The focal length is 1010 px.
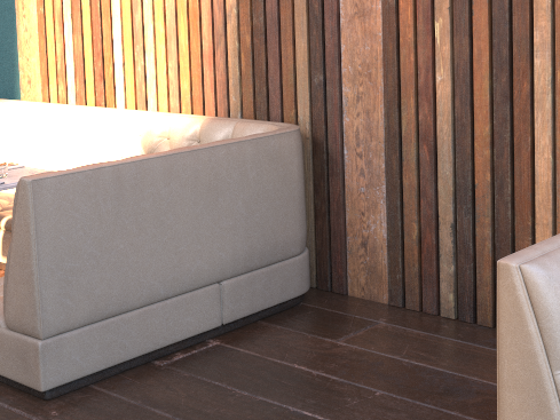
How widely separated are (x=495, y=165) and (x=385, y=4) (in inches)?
35.5

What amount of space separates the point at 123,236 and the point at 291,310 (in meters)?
1.13

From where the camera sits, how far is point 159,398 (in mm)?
3915

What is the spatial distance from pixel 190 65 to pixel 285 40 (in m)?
0.74

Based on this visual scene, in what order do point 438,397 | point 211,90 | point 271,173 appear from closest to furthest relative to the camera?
1. point 438,397
2. point 271,173
3. point 211,90

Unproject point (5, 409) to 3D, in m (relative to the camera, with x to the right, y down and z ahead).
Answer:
(-1.02, 0.73, 3.87)

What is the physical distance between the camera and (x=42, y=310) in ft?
12.6

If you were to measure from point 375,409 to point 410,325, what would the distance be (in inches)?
36.5

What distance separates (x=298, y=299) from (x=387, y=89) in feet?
3.63

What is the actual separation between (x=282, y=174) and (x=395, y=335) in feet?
2.93

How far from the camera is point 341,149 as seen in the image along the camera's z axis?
4962 mm

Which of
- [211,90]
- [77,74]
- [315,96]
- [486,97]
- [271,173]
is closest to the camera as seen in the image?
[486,97]

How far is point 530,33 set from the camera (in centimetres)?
417

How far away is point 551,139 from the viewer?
4191 millimetres

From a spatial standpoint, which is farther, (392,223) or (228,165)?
(392,223)

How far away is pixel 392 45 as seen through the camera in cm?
463

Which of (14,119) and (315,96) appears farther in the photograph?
(14,119)

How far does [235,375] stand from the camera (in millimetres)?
4117

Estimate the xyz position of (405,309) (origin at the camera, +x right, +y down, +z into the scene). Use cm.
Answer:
(59, 46, 486)

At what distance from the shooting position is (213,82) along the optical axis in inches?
215

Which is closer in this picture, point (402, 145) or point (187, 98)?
point (402, 145)

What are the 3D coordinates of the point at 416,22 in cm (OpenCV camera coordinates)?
(62, -85, 455)

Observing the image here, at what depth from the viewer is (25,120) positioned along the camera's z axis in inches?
249
